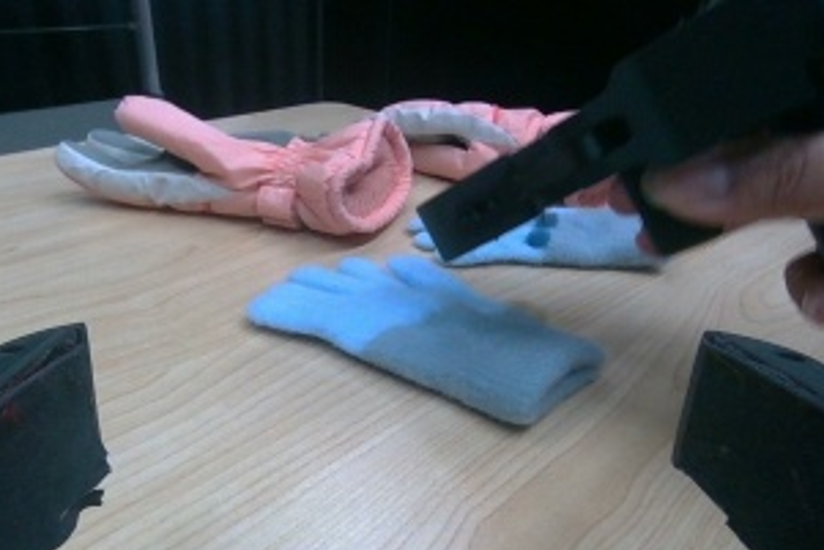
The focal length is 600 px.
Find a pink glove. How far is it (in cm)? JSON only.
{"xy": [329, 184], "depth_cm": 29.5}
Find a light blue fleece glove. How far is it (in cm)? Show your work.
Location: (398, 313)
Endpoints: (295, 273), (580, 385)
Span in pixels = √((580 - 295)² + (385 - 273)²) = 306 px
Physical span ≈ 13.0 cm
Depth = focal length × physical span / span in pixels = 600 × 13.0 / 306 = 25.5 cm
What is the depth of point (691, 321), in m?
0.260
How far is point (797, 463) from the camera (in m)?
0.065
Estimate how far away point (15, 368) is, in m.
0.076
